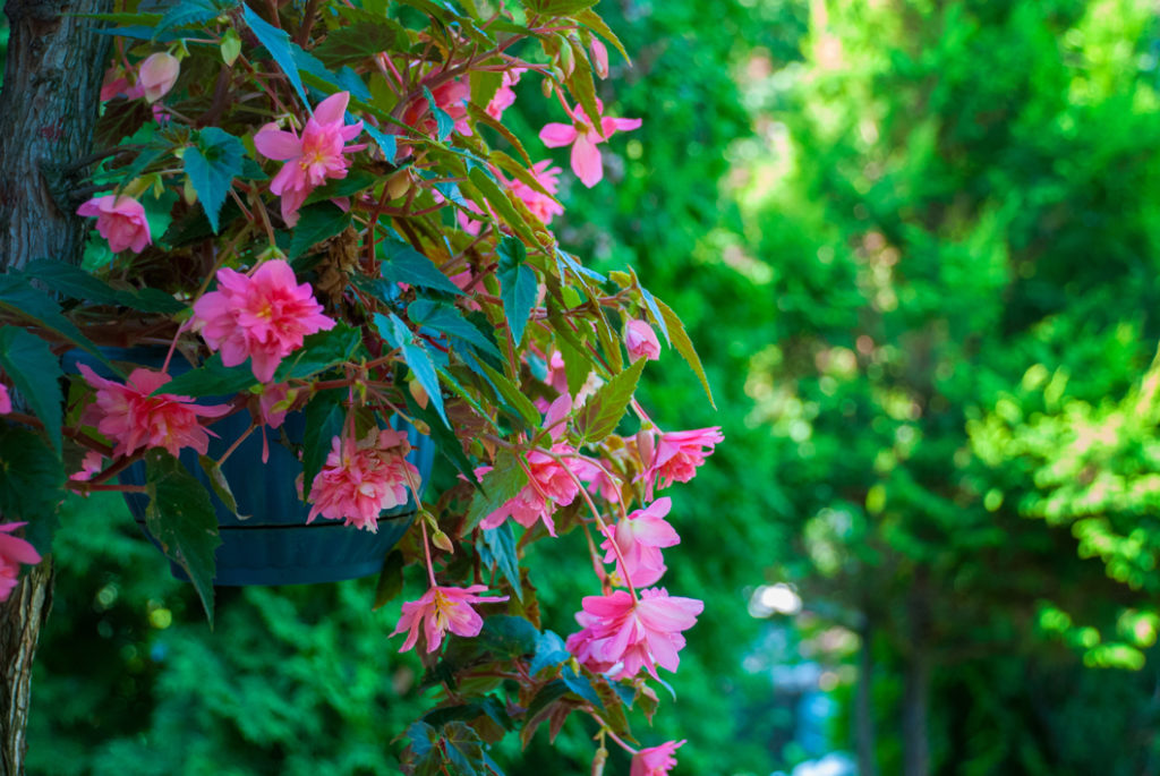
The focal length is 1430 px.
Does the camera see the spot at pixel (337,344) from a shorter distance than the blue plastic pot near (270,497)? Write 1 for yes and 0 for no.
1

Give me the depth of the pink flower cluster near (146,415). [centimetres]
82.1 cm

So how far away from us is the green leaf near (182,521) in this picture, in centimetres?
82.3 cm

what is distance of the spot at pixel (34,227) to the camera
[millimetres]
937 mm

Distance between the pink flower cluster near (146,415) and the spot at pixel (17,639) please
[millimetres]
231 mm

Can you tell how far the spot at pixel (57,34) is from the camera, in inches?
37.3 in

